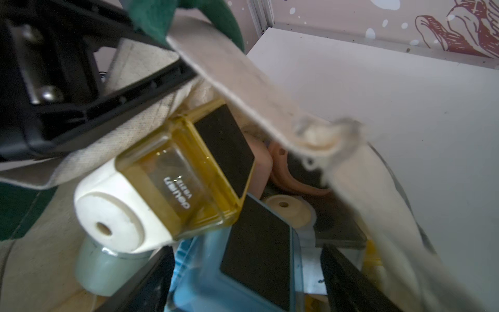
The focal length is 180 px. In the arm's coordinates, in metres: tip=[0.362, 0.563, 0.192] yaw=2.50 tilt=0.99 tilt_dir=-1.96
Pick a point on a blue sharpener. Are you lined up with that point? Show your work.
Blue sharpener: pixel (205, 272)
Going straight down, the gripper lands at: (249, 254)
Offset right in the image ≈ -0.012 m
Offset up in the image ≈ -0.007 m
Image right, in the arm's axes = (cos(yaw), sin(yaw)) = (cos(2.50), sin(2.50)) = (-0.801, 0.598)
Image up, in the arm's axes = (-sin(yaw), cos(yaw)) = (-0.598, -0.801)
Move = offset right × image right + offset up × image up = -0.012 × (-0.801, 0.598) + (-0.007) × (-0.598, -0.801) = (0.014, -0.002) m
Goal = tip + move = (0.362, 0.563) + (0.014, -0.002) = (0.376, 0.561) m
Distance to move = √(0.014² + (-0.002)²) = 0.014 m
Lined up (within 0.02 m)? 0.014 < 0.02, so yes
